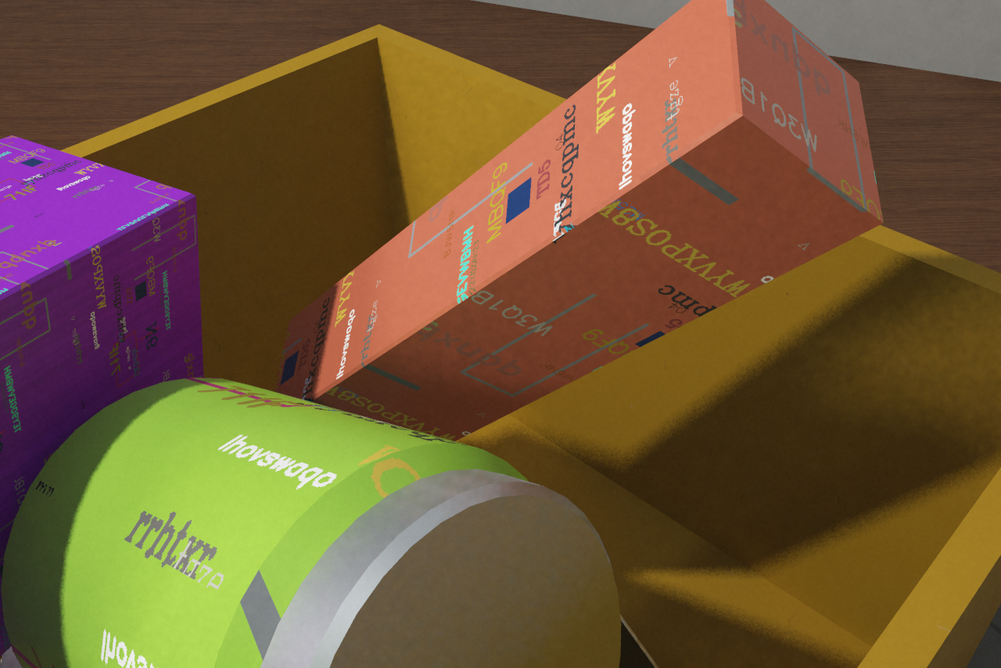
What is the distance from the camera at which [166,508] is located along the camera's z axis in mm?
189

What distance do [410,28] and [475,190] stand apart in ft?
9.262

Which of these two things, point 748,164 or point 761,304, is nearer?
point 748,164

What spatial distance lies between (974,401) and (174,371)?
23.1 cm

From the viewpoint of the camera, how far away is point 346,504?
172mm

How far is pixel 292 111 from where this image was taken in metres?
0.391

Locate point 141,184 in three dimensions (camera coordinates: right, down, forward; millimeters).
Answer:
(-92, -38, 253)

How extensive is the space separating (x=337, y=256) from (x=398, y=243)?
0.184m

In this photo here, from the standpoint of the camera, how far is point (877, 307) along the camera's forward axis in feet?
0.994

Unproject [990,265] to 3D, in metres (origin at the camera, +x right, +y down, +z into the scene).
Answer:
(0.988, -0.138, 2.003)

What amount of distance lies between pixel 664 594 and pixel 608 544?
3.2 cm

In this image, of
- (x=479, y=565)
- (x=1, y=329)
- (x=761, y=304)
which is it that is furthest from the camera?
(x=761, y=304)

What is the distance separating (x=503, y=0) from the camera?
3.045 metres

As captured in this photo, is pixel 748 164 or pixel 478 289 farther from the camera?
pixel 478 289

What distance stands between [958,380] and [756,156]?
0.152 meters

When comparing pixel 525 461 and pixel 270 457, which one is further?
pixel 525 461

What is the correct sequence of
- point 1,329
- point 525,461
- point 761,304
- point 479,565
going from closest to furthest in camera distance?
1. point 479,565
2. point 1,329
3. point 761,304
4. point 525,461

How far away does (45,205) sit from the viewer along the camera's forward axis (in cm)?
23.7

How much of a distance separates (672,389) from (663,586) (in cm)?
8.1

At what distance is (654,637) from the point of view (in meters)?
0.382

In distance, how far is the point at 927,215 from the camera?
7.035 ft

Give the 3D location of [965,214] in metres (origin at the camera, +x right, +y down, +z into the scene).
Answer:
(1.005, -0.258, 2.146)

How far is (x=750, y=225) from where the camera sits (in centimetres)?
19.8
